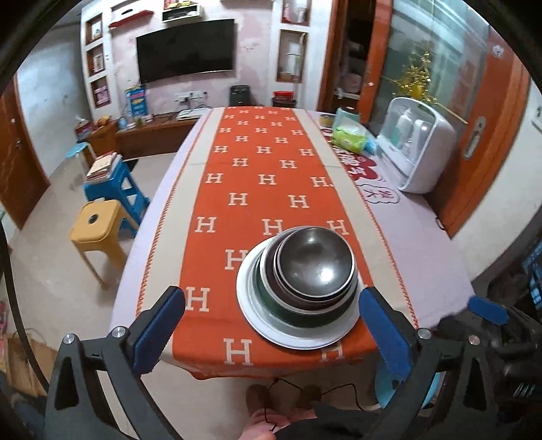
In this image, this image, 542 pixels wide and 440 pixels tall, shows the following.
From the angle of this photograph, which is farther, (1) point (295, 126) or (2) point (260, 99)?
(2) point (260, 99)

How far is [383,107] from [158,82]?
7.481ft

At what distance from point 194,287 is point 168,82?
2424 mm

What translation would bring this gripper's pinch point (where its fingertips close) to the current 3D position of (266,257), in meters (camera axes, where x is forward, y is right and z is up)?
(0.190, -0.006, -0.008)

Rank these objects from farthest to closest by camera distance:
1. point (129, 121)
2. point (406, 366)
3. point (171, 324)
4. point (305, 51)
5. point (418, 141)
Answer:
1. point (129, 121)
2. point (305, 51)
3. point (418, 141)
4. point (171, 324)
5. point (406, 366)

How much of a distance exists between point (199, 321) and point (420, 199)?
29.44 inches

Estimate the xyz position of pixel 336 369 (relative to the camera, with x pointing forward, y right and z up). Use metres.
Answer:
(0.848, 0.338, -0.710)

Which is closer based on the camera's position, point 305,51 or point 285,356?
point 285,356

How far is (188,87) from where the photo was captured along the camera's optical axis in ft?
5.909

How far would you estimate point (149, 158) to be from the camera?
1965mm

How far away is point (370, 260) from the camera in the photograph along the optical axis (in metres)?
0.412

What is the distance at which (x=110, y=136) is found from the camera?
1.630 m

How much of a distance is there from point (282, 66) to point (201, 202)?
203.6 cm

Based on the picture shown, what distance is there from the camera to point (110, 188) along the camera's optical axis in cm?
99.7

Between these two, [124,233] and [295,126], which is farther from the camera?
[124,233]

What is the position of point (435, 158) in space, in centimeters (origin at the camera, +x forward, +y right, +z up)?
(46.1, 50.2, 21.7)

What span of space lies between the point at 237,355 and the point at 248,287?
11.6cm

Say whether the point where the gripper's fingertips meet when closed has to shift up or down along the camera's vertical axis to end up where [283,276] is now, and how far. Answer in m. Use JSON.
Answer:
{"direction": "down", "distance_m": 0.031}

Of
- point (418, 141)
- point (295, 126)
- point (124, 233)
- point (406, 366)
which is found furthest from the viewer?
point (124, 233)

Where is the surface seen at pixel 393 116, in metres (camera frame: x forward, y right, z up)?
(0.577, 0.444, 0.408)

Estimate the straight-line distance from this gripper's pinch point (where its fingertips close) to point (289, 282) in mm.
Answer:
157

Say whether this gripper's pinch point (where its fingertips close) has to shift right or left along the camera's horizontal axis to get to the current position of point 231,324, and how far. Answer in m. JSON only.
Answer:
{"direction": "left", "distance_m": 0.062}

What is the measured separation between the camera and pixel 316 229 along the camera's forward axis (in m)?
0.319

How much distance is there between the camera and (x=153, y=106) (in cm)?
188.1

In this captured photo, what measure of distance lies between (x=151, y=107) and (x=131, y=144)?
51.1 cm

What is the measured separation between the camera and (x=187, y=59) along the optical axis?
150.1 cm

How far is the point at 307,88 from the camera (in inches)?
71.97
